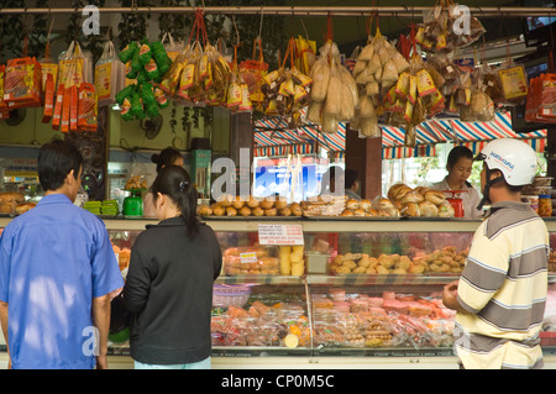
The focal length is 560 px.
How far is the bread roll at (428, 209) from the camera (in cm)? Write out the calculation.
Edge pixels: (419, 209), (438, 209)
True span ≈ 12.2 cm
Span in pixels = 438 - 419 = 19 px
Distance = focal length * true span / span in pixels = 560 * 12.2 / 19 = 359.6 cm
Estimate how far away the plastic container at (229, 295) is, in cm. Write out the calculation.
Edge pixels: (212, 295), (250, 295)
True span ≈ 23.6 cm
Span in pixels = 250 - 212 = 38 px
Distance = focal length * true span / span in pixels = 560 * 23.6 / 38 = 347.8 cm
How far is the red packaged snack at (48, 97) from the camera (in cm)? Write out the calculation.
Edge pixels: (51, 73), (47, 123)
True span ≈ 33.2 cm
Span in pixels = sqrt((51 - 47)^2 + (123 - 73)^2) = 50 px
Distance = focal length * true span / span in pixels = 560 * 33.2 / 50 = 371.8 cm
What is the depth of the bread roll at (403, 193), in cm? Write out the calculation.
Edge pixels: (396, 200), (411, 188)
True span ≈ 13.8 cm
Span in pixels = sqrt((411 - 396)^2 + (200 - 188)^2) = 19 px
Distance = focal length * true span / span in pixels = 560 * 13.8 / 19 = 406.7 cm
